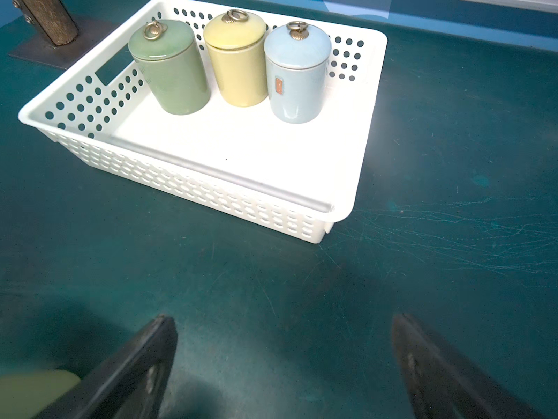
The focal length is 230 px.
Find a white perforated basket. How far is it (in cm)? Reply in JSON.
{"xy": [220, 196], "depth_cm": 23.8}
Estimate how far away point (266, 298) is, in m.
0.232
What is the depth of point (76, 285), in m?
0.239
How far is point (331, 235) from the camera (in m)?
0.262
